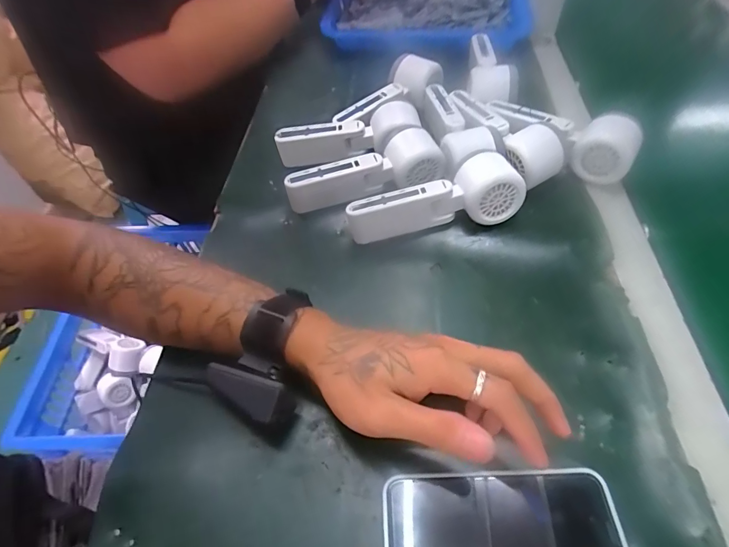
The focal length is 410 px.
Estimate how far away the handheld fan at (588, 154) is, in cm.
44.7
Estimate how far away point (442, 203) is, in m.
0.38
